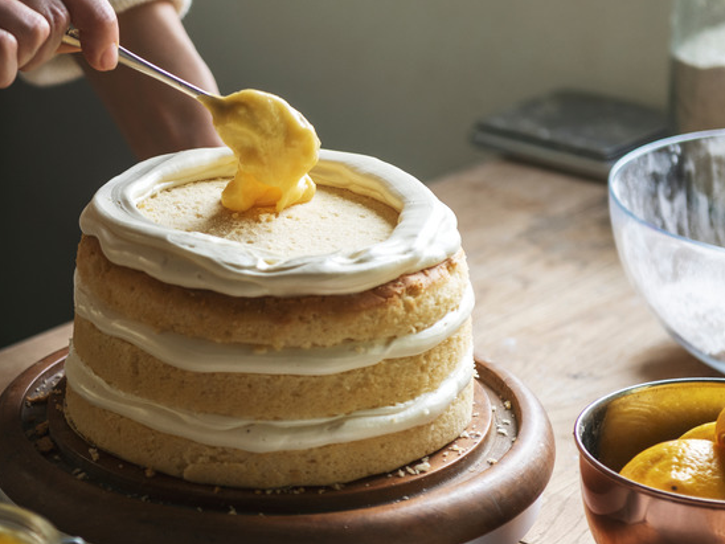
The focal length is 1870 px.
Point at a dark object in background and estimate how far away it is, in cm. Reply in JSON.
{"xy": [570, 131], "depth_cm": 146.8}
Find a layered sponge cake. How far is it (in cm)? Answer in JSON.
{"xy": [270, 323], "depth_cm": 86.6}
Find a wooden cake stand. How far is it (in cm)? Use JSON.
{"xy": [283, 520], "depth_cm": 85.7}
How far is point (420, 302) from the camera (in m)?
0.887
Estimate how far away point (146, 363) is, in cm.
89.9
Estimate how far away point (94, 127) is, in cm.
192.8
